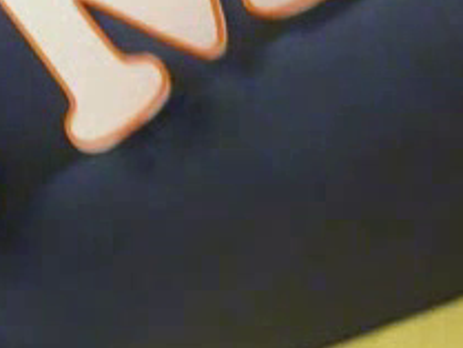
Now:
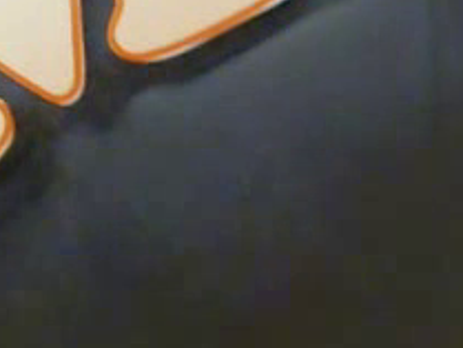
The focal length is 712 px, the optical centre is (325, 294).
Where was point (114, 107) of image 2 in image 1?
[253, 56]
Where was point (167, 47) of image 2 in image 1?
[295, 3]
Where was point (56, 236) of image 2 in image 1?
[219, 163]
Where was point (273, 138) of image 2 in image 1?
[396, 72]
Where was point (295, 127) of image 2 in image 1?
[414, 62]
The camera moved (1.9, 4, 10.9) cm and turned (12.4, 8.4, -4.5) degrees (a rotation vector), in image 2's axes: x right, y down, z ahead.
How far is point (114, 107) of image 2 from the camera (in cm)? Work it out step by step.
Same point in image 1: (253, 56)
Lens distortion: too large to triangulate
Depth by eye ~ 45.2 cm
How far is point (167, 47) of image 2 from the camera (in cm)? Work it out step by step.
Same point in image 1: (295, 3)
Lens distortion: too large to triangulate
Depth by eye ~ 43.8 cm
